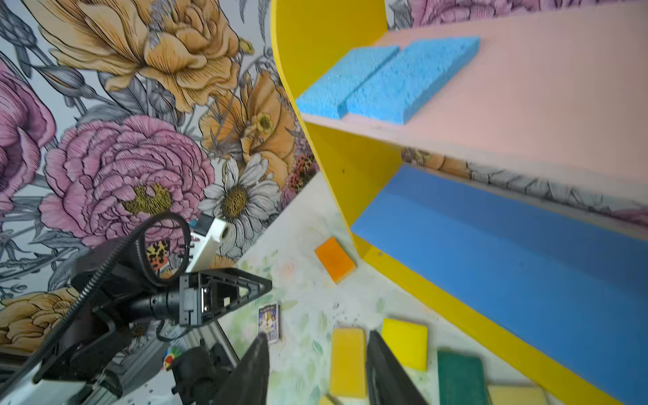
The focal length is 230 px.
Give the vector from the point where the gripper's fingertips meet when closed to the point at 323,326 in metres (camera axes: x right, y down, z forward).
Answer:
(0.014, 0.197, 0.443)

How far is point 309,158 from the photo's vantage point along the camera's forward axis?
2.910 ft

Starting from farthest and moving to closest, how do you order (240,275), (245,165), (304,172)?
(304,172) → (245,165) → (240,275)

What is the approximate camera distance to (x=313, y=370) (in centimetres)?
49.2

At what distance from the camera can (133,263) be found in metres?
0.295

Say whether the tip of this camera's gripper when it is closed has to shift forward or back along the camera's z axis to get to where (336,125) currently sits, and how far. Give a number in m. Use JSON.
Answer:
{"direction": "forward", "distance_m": 0.171}

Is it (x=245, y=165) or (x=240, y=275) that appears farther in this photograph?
(x=245, y=165)

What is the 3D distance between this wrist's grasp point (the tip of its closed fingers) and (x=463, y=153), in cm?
16.7

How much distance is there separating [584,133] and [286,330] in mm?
582

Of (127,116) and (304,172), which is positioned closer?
(127,116)

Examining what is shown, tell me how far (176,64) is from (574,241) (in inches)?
31.80

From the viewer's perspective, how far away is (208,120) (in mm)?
599

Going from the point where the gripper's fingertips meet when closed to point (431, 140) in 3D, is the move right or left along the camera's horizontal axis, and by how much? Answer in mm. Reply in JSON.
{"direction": "right", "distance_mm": 95}

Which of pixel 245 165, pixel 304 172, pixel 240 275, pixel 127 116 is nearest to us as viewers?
pixel 240 275

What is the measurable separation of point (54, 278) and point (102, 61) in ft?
1.483

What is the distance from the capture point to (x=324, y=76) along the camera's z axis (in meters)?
0.302

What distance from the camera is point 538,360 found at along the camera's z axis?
1.214 ft

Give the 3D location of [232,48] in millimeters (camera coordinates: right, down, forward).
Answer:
(-219, -397, 579)

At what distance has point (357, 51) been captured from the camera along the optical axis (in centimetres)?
31.1

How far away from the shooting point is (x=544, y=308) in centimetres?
30.3

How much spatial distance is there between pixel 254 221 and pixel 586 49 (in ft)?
2.577

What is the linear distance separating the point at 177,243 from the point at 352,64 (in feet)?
2.095

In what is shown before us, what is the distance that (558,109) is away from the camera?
159 millimetres

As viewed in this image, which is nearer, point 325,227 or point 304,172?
point 325,227

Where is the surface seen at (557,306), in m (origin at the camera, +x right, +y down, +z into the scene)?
(0.318, 0.114, 0.299)

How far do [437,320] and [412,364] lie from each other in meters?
0.100

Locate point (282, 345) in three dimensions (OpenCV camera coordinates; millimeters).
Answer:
(-85, 295, 547)
